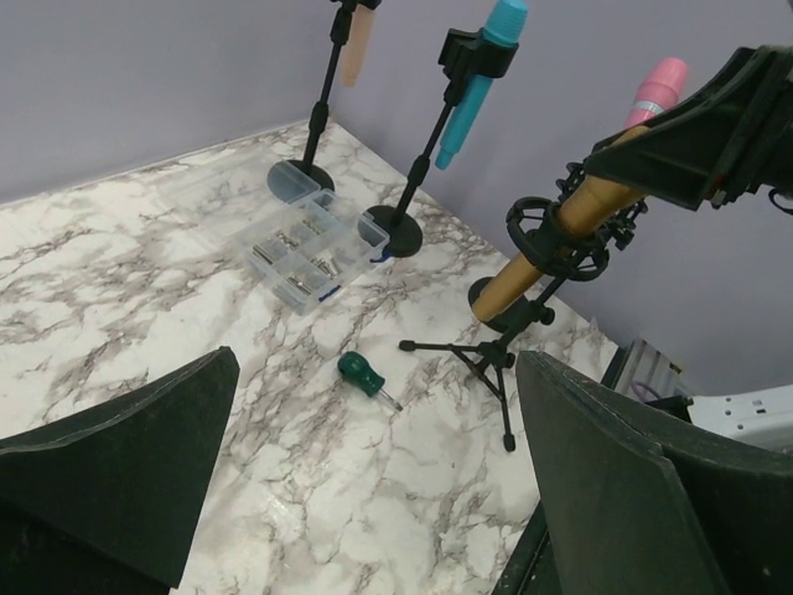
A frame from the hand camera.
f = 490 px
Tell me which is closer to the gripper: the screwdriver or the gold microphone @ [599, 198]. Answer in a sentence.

Comparing the screwdriver with the gold microphone @ [599, 198], the fingertips are nearer to the gold microphone.

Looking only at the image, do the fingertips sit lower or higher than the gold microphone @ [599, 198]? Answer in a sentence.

The fingertips are lower in the image.

